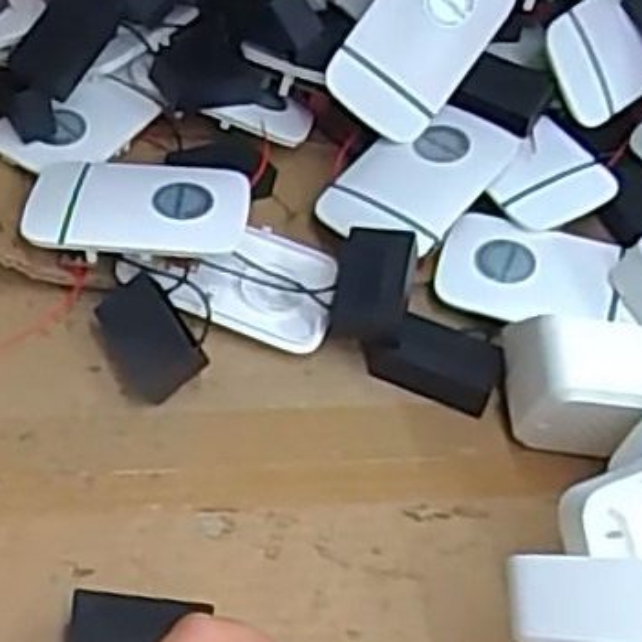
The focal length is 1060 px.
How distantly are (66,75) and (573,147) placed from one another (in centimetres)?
25.3

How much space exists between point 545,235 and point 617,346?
0.312 ft

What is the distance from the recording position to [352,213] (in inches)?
19.85

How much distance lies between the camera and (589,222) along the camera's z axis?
1.763 ft

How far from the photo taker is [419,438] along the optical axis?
461 millimetres

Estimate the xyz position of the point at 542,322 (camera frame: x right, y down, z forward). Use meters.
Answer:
(0.085, 0.000, 0.443)

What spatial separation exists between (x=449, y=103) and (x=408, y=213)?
7.4cm

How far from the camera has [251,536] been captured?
0.411 meters

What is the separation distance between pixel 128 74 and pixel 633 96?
0.842ft

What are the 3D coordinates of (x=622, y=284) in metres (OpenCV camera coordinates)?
(0.131, -0.018, 0.501)

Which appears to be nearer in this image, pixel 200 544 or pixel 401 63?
pixel 200 544

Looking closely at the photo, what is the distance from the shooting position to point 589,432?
1.471ft

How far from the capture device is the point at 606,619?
32.5cm

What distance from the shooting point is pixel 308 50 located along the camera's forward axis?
1.691ft

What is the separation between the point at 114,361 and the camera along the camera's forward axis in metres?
0.447

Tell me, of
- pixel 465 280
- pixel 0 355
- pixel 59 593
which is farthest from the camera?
pixel 465 280

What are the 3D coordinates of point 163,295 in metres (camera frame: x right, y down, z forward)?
(-0.067, -0.011, 0.454)

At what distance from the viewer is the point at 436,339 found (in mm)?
475

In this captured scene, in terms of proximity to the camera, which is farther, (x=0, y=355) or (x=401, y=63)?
(x=401, y=63)

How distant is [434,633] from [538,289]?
17.0 cm

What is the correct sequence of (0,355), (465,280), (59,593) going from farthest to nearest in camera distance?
(465,280), (0,355), (59,593)

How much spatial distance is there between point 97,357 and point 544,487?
0.189 metres
